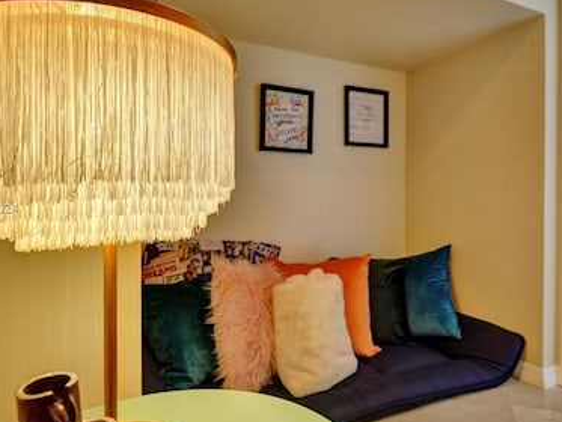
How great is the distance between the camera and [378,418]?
4.72 ft

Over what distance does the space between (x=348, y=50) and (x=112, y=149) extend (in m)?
1.85

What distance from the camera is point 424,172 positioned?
7.49ft

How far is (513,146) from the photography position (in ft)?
5.69

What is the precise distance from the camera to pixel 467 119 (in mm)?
1975

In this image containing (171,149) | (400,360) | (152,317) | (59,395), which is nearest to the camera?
(59,395)

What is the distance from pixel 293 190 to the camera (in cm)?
214

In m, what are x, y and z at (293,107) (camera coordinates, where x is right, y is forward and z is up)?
(0.08, 2.10, 0.57)

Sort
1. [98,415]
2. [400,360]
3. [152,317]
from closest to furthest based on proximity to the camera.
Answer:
[98,415] → [152,317] → [400,360]

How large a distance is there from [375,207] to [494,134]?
794mm

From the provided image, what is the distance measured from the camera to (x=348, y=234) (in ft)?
7.49

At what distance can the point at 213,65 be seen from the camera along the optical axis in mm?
598

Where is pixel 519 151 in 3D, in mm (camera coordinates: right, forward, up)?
(1119, 1705, 279)

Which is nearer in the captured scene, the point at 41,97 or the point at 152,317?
the point at 41,97

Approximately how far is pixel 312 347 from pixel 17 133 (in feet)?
4.01

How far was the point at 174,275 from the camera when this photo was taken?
1.69 metres

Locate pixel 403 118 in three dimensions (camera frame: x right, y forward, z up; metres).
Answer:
(0.80, 2.42, 0.60)

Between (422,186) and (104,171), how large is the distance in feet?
6.90

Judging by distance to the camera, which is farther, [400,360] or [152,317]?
[400,360]

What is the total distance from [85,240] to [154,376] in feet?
2.75

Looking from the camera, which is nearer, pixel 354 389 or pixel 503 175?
pixel 354 389

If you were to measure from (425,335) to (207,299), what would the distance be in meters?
1.11

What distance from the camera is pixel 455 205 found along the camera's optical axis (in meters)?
2.04
